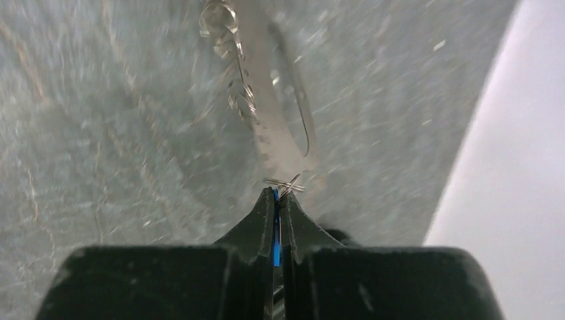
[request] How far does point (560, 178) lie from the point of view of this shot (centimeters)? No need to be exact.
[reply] 39
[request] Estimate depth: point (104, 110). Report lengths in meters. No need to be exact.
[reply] 0.19
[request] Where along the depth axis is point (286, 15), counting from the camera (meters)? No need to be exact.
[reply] 0.23
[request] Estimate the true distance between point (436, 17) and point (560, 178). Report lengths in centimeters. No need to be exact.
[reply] 29
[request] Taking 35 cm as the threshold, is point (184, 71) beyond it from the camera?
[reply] no
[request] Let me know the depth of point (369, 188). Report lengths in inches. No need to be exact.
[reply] 15
